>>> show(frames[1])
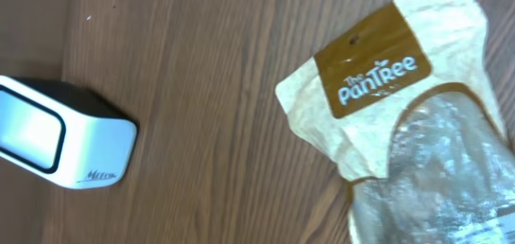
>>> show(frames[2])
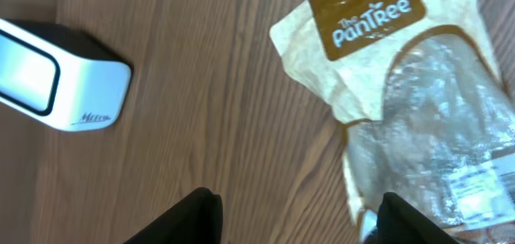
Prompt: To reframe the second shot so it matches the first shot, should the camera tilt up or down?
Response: up

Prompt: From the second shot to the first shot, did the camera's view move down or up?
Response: up

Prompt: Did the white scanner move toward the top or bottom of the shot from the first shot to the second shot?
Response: top

